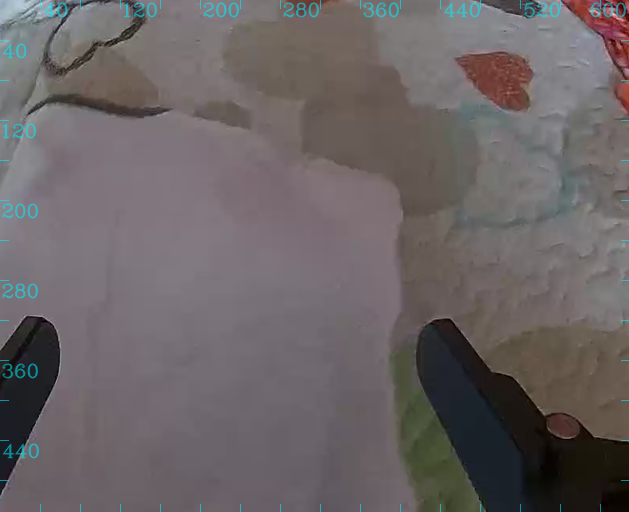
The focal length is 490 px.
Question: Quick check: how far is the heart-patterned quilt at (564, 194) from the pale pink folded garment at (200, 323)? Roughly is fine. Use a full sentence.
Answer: The heart-patterned quilt at (564, 194) and the pale pink folded garment at (200, 323) sit about 220 millimeters from each other.

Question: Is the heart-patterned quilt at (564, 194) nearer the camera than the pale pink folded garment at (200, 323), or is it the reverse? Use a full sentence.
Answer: For the heart-patterned quilt at (564, 194) versus the pale pink folded garment at (200, 323), closer to the camera is the pale pink folded garment.

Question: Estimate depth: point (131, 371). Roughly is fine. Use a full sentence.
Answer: The distance between the lens and point (131, 371) is 184 millimeters.

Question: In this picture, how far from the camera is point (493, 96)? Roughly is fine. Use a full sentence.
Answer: Point (493, 96) is at a depth of 309 millimeters.

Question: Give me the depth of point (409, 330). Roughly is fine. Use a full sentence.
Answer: From where the picture was taken, point (409, 330) is about 234 millimeters away.

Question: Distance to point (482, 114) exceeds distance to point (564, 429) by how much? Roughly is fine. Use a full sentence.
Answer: Subtracting the depth of point (564, 429) from that of point (482, 114) gives 225 millimeters.

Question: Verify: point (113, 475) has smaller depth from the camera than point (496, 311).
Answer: Yep.

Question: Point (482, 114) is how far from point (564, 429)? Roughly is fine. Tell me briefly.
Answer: Straight-line distance, point (564, 429) to point (482, 114): 264 millimeters.

